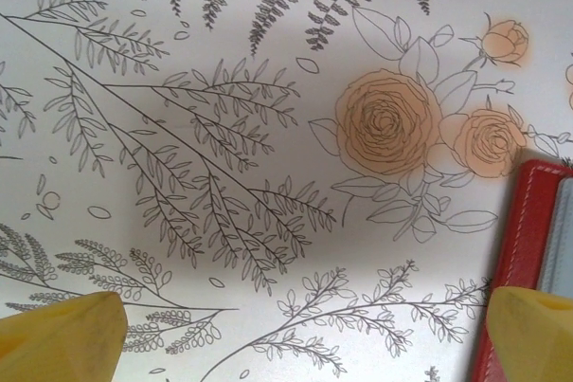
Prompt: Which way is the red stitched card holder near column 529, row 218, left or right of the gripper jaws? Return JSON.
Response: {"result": "right"}

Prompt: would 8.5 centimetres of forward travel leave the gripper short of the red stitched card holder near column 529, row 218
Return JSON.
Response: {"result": false}

